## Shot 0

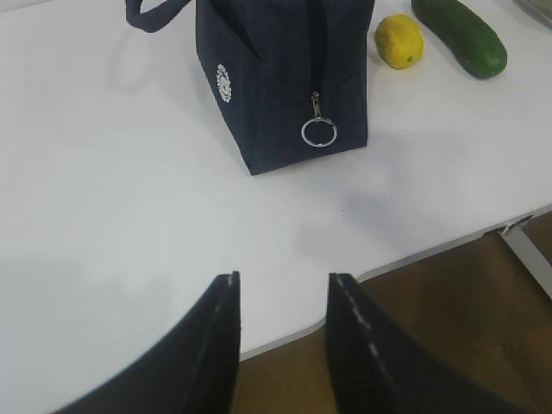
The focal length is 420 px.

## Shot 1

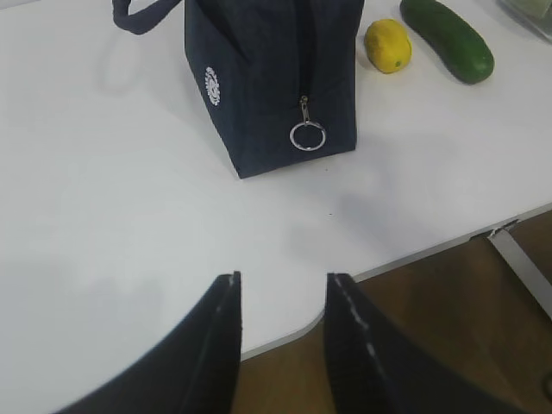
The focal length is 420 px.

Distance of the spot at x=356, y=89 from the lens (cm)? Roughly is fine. 53 centimetres
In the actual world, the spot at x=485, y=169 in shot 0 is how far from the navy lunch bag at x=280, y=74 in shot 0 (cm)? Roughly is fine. 24 centimetres
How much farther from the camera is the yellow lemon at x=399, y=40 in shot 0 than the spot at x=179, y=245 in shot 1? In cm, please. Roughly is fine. 11 centimetres
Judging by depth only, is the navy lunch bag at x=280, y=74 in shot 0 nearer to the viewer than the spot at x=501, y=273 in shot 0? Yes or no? yes
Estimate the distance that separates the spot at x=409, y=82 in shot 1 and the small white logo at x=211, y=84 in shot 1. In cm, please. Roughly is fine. 26 centimetres
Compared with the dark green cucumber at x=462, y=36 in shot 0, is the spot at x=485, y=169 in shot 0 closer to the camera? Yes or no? yes
